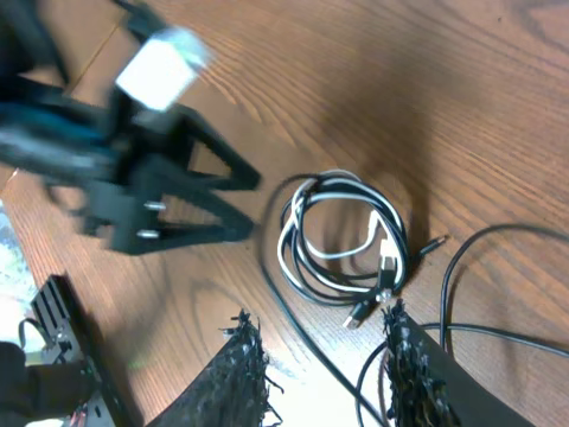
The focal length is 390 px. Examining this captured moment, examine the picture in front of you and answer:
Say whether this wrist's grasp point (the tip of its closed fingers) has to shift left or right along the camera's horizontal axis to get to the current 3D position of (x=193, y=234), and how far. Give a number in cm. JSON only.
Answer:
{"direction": "left", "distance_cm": 6.5}

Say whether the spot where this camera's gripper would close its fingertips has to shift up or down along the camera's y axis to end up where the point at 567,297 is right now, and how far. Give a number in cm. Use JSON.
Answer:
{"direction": "down", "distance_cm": 3.1}

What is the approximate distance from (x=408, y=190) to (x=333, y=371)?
192 mm

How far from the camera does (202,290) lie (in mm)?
485

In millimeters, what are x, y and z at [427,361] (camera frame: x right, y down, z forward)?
(26, 27, 68)

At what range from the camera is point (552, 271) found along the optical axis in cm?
29.3

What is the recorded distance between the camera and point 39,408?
17.48 inches

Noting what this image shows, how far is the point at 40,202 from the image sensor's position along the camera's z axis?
0.767 metres

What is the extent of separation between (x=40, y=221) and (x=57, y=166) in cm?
60.4

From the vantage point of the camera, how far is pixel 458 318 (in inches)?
12.61

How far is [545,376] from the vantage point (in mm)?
276

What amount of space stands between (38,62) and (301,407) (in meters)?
0.349

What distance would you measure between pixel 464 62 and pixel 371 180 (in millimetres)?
156

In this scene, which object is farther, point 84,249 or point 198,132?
point 84,249

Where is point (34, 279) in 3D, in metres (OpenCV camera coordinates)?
(-0.432, 0.114, 0.699)

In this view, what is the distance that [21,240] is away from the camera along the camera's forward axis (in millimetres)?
764

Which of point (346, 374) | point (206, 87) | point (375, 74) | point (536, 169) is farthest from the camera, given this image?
point (206, 87)

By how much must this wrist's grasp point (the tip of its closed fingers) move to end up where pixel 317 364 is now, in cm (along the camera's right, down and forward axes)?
(2.5, 11.4, 28.2)

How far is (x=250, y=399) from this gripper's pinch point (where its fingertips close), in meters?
0.018

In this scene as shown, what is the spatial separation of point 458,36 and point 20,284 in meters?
1.124

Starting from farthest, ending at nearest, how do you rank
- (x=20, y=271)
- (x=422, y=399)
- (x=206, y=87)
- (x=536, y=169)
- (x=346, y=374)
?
(x=20, y=271) → (x=206, y=87) → (x=346, y=374) → (x=536, y=169) → (x=422, y=399)

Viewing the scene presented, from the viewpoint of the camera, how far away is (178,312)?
495 mm

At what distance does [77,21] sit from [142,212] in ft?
2.432

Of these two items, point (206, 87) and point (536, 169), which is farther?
point (206, 87)

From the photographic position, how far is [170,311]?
50.3 cm

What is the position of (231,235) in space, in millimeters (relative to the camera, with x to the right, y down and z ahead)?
(-33, 14, 251)

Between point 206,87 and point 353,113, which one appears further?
point 206,87
